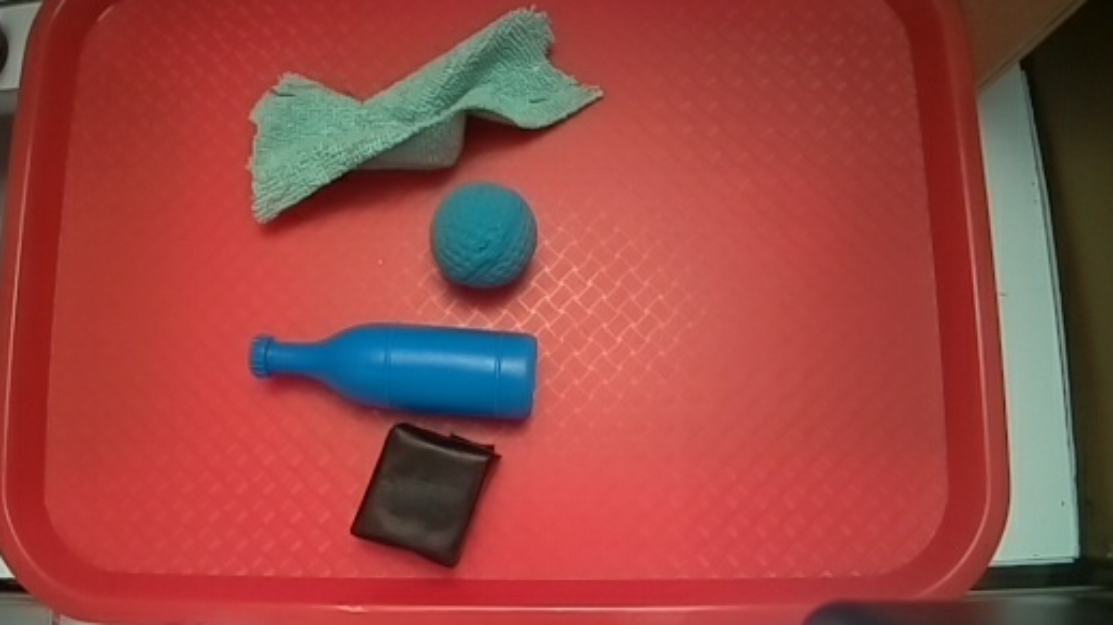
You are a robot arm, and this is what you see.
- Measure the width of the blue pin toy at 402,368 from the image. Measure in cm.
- 3.1 cm.
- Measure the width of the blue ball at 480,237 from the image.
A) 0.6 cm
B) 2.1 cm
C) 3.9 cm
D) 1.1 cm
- C) 3.9 cm
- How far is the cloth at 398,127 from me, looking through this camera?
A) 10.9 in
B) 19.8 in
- A) 10.9 in
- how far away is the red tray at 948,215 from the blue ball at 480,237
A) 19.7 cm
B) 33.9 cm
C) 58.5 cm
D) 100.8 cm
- A) 19.7 cm
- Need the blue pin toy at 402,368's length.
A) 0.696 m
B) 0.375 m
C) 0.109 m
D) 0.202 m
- C) 0.109 m
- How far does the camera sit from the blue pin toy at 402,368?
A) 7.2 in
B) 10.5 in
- B) 10.5 in
